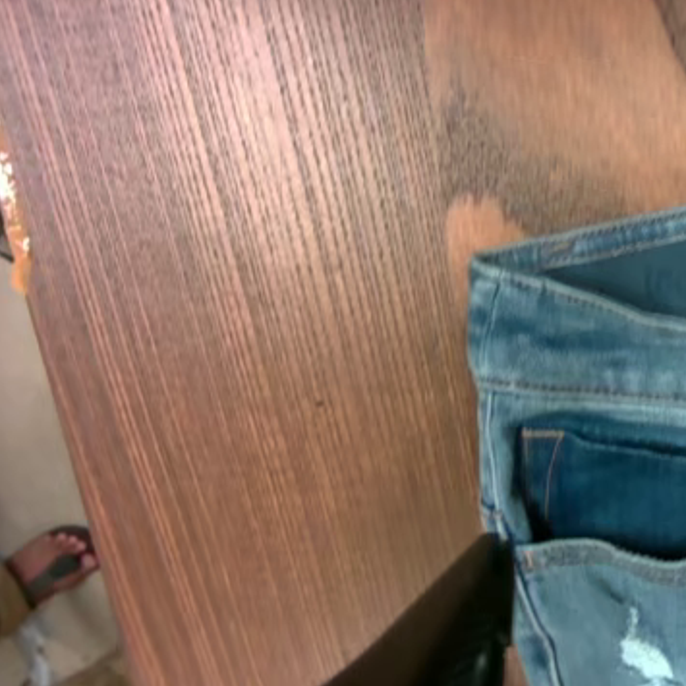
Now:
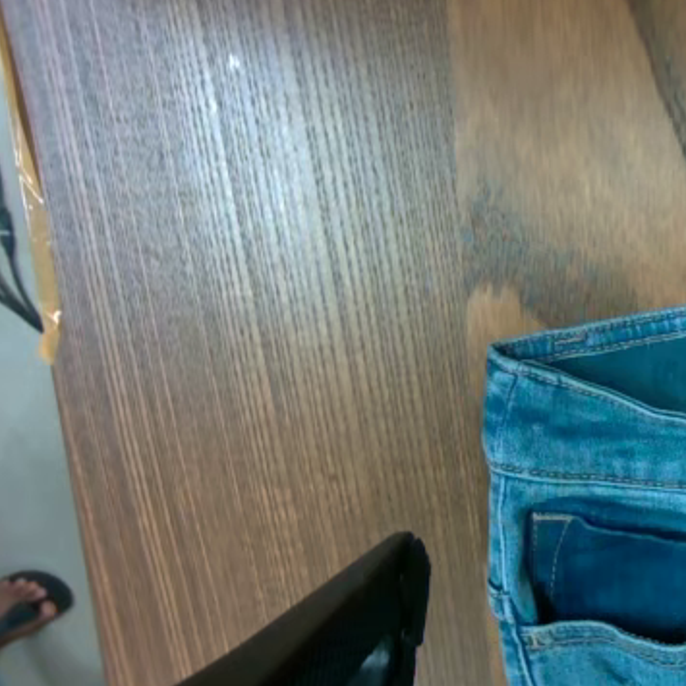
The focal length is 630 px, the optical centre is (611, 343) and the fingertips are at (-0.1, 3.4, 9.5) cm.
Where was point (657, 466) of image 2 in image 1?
[651, 377]
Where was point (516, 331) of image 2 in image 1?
[500, 242]
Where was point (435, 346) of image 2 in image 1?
[416, 263]
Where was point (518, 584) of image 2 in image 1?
[510, 502]
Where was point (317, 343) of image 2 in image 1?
[294, 263]
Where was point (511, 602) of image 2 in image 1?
[503, 521]
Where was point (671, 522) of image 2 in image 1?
[667, 437]
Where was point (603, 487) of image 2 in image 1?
[595, 401]
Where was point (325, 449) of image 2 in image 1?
[309, 374]
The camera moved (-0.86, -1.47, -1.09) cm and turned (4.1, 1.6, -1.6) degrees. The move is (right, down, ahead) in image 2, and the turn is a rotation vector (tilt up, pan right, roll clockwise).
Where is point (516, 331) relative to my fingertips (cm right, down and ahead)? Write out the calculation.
In image 1: (500, 242)
Lens distortion: small
Corrected for the turn = (500, 242) rotated by (-4.1, -1.6, 1.6) degrees = (485, 284)
Disparity in y = 284 - 331 = -47 px
Pixels from centre = 284 - 343 = -59 px
Depth = (focal length * move down - pixels from centre * move ahead) / disparity = (630 * (-1.47) - (-59) * (-1.09)) / (-47) = (-926.1 - 64.31) / (-47) = -990.41 / (-47) = 21.1 cm
Right of the camera = (x - centre x) * depth / focal length = (516 - 611) * 21.1 / 630 = -3.2 cm
Down from the camera = (y - centre y) * depth / focal length = (331 - 343) * 21.1 / 630 = -0.4 cm
From the fingertips = (right, down, depth) - fingertips = (-3.2, -0.4, 21.1) - (-0.1, 3.4, 9.5) = (-3.1, -3.8, 11.6) cm
Would the fingertips close on that exact spot? no
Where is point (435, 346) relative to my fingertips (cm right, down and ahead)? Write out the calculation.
In image 1: (416, 263)
Lens distortion: small
Corrected for the turn = (416, 263) rotated by (-4.1, -1.6, 1.6) degrees = (400, 302)
Disparity in y = 302 - 346 = -44 px
Pixels from centre = 302 - 343 = -41 px
Depth = (focal length * move down - pixels from centre * move ahead) / disparity = (630 * (-1.47) - (-41) * (-1.09)) / (-44) = (-926.1 - 44.69) / (-44) = -970.79 / (-44) = 22.1 cm
Right of the camera = (x - centre x) * depth / focal length = (435 - 611) * 22.1 / 630 = -6.2 cm
Down from the camera = (y - centre y) * depth / focal length = (346 - 343) * 22.1 / 630 = 0.1 cm
From the fingertips = (right, down, depth) - fingertips = (-6.2, 0.1, 22.1) - (-0.1, 3.4, 9.5) = (-6.1, -3.3, 12.6) cm
Would the fingertips close on that exact spot? no
